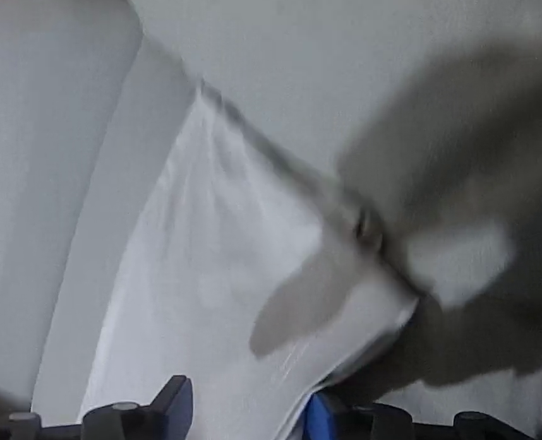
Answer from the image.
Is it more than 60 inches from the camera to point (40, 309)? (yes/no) No.
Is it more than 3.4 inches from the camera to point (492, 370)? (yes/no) Yes.
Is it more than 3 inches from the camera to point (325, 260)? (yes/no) Yes.
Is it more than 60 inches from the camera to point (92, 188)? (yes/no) No.
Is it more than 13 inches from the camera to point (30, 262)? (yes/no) Yes.
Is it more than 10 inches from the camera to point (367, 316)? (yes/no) No.
